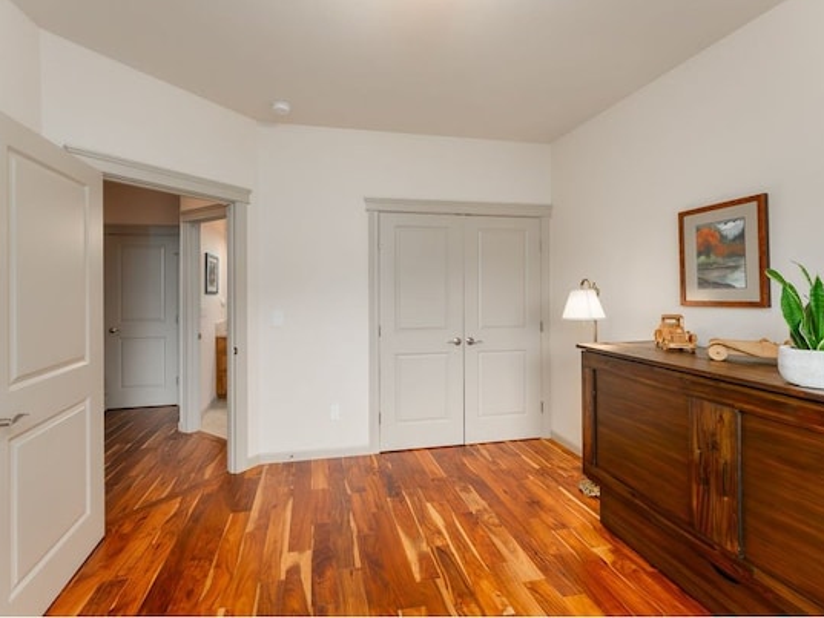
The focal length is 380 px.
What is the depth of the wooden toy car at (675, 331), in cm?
204.7
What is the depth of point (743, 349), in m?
1.638
